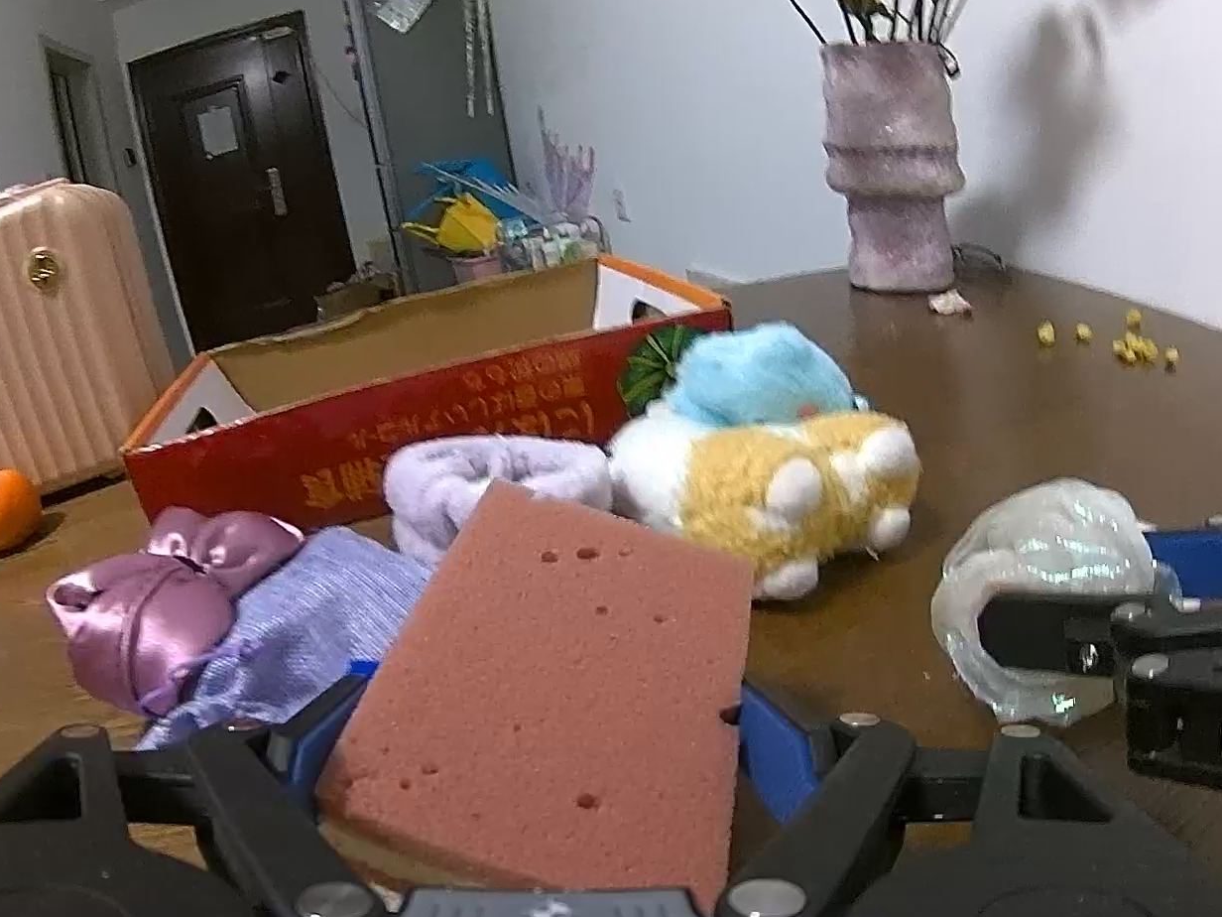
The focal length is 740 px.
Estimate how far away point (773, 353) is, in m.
0.294
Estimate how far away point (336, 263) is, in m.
4.563
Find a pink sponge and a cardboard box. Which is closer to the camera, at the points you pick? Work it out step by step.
Pink sponge: pixel (538, 733), depth ≈ 12.6 cm
Cardboard box: pixel (290, 425), depth ≈ 34.9 cm
Depths: 12.6 < 34.9
Closer: pink sponge
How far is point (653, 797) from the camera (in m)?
0.118
